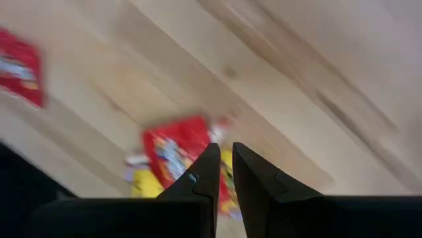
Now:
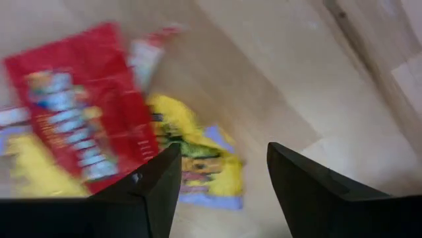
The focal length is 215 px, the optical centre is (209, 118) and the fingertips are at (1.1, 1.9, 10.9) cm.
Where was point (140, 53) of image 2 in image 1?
[216, 130]
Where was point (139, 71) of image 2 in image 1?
[214, 140]
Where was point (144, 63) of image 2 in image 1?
[217, 135]
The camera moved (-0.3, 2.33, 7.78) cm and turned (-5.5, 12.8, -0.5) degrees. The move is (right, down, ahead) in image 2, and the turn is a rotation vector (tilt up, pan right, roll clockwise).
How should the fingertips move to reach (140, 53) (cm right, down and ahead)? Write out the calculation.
Match in image 1: (216, 130)
Lens distortion: small
Without the rotation = (216, 130) rotated by (5.5, -12.8, 0.5) degrees = (167, 109)
Shift in y = 109 − 53 = 56 px
Pixels from centre = 109 − 118 = -9 px
Depth = (focal length × move down − pixels from centre × move ahead) / shift = (215 × 2.33 − (-9) × 7.78) / 56 = (500.95 − (-70.02)) / 56 = 570.97 / 56 = 10.2 cm
Right of the camera = (x − centre x) × depth / focal length = (140 − 209) × 10.2 / 215 = -3.3 cm
Down from the camera = (y − centre y) × depth / focal length = (53 − 118) × 10.2 / 215 = -3.1 cm
Offset = (right, down, depth) − fingertips = (-3.3, -3.1, 10.2) − (1.1, 1.9, 10.9) = (-4.4, -5.0, -0.7) cm
Between the fingers? no
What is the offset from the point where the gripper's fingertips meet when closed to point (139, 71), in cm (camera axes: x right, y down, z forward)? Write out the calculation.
Match in image 1: (214, 140)
Lens distortion: small
Without the rotation = (214, 140) rotated by (5.5, -12.8, 0.5) degrees = (165, 119)
Shift in y = 119 − 71 = 48 px
Pixels from centre = 119 − 118 = 1 px
Depth = (focal length × move down − pixels from centre × move ahead) / shift = (215 × 2.33 − 1 × 7.78) / 48 = (500.95 − 7.78) / 48 = 493.17 / 48 = 10.3 cm
Right of the camera = (x − centre x) × depth / focal length = (139 − 209) × 10.3 / 215 = -3.4 cm
Down from the camera = (y − centre y) × depth / focal length = (71 − 118) × 10.3 / 215 = -2.3 cm
Offset = (right, down, depth) − fingertips = (-3.4, -2.3, 10.3) − (1.1, 1.9, 10.9) = (-4.5, -4.2, -0.6) cm
Between the fingers? no
